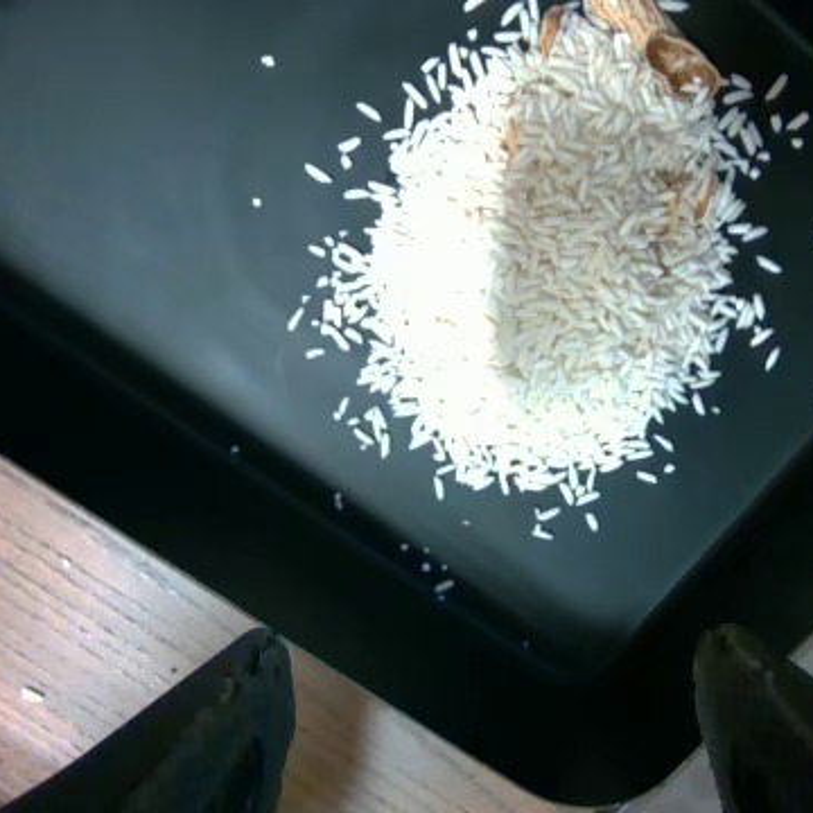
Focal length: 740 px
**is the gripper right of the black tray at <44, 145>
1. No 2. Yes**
2.

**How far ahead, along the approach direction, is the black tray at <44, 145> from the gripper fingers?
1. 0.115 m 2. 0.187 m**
1.

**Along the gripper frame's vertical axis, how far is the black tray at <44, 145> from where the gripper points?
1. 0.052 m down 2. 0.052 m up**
2.

